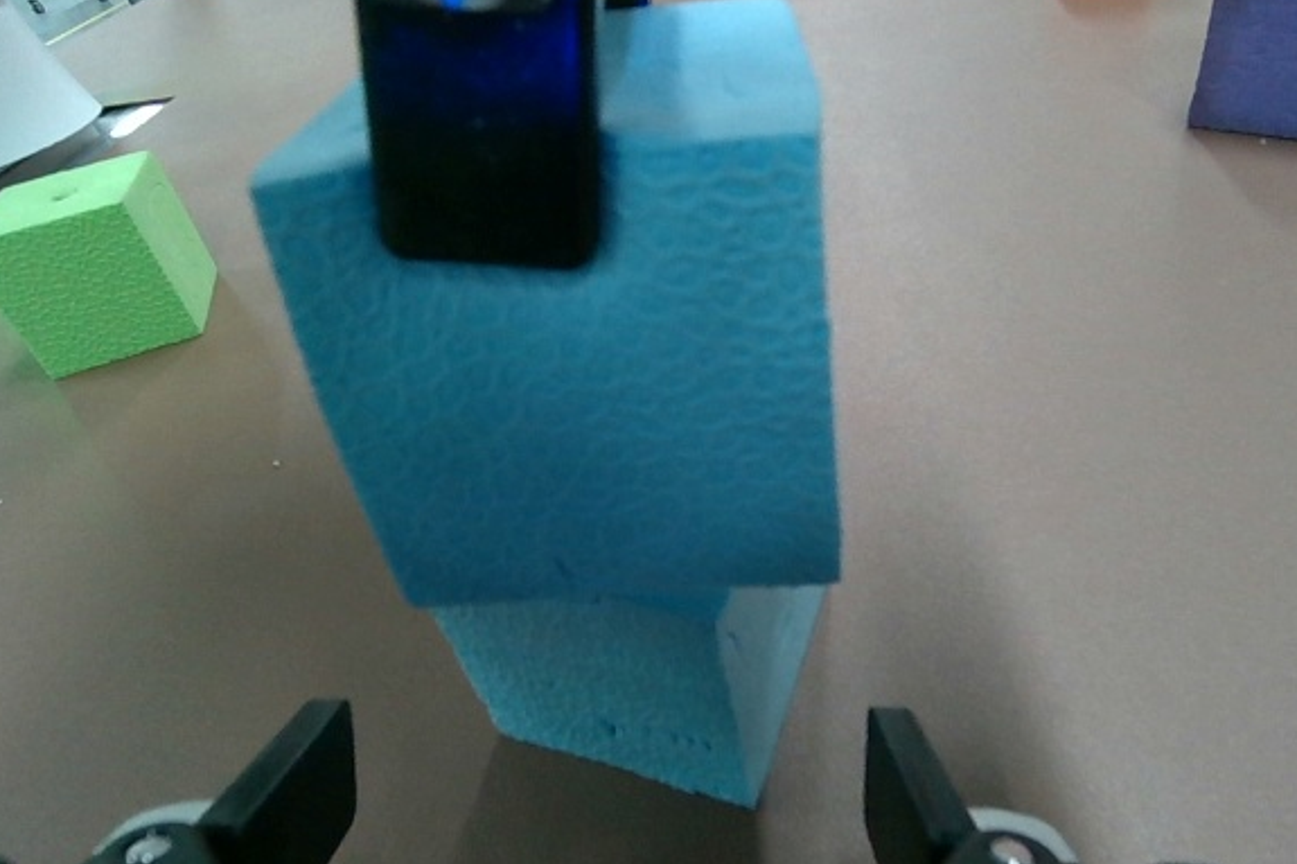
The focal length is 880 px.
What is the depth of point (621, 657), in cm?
14.7
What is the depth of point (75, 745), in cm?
20.5
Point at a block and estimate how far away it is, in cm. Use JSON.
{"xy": [91, 258], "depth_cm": 32.1}
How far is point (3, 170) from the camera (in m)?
0.557
